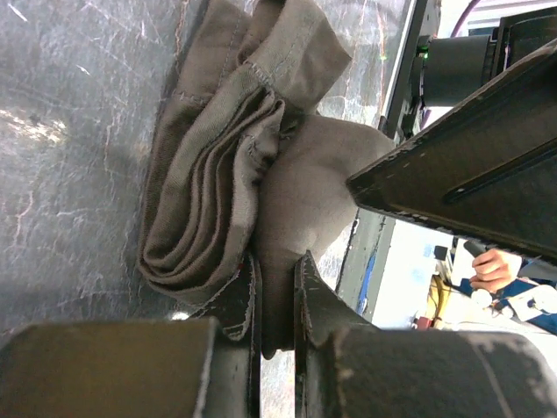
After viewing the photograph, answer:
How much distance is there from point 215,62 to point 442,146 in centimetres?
8.2

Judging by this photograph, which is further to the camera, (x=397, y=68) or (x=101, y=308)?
(x=397, y=68)

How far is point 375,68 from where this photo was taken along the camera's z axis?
10.24 inches

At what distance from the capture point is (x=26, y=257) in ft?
0.27

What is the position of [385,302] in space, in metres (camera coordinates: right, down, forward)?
(0.125, 0.109, 0.400)

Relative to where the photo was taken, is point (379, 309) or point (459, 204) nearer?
point (459, 204)

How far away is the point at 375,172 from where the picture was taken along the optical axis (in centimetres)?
12.7

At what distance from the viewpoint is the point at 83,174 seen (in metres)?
0.09

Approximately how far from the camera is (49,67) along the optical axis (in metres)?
0.08

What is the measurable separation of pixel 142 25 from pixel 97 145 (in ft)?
0.12

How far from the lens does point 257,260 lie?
12.0cm

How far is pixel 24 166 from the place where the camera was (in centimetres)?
7.8

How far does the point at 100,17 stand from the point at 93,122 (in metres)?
0.03

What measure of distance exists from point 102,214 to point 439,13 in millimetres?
419

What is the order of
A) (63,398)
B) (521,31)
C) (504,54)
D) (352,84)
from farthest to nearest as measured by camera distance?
(504,54), (521,31), (352,84), (63,398)

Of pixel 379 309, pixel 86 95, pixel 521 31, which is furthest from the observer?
pixel 379 309

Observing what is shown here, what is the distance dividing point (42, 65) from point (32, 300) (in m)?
0.06

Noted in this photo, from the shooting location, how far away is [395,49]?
29.2cm

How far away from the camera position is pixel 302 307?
8.3cm

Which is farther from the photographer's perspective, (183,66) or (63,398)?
(183,66)

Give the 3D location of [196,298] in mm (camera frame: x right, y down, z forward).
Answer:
(-27, 29, 113)

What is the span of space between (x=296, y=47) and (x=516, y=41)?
241 mm

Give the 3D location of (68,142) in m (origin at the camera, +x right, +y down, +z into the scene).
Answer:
(-0.052, -0.016, 0.085)
